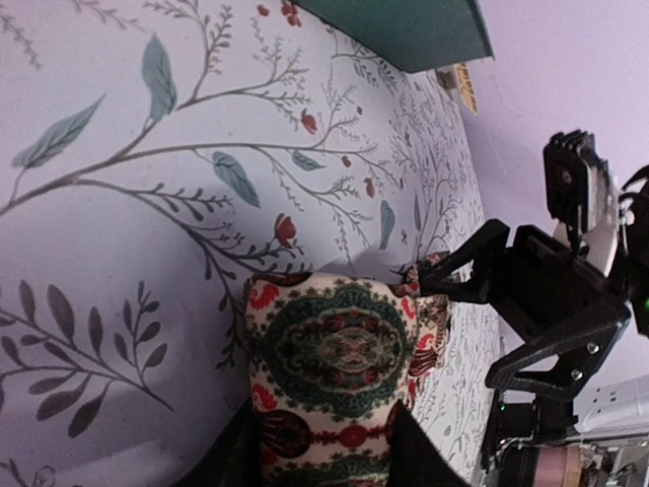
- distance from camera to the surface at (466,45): 8.5 inches
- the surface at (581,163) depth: 5.5 inches
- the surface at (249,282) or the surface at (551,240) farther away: the surface at (551,240)
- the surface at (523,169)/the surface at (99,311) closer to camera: the surface at (99,311)
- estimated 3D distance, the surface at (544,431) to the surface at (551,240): 15.4 inches
